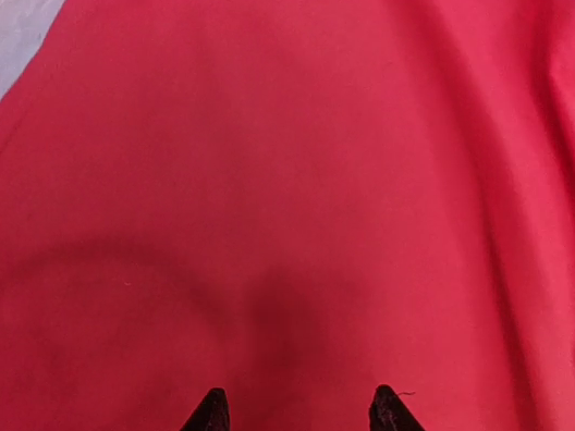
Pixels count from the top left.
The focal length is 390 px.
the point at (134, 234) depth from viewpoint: 0.125 m
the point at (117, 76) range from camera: 0.136 m
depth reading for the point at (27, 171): 0.127 m
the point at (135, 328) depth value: 0.119 m
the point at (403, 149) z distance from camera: 0.136 m
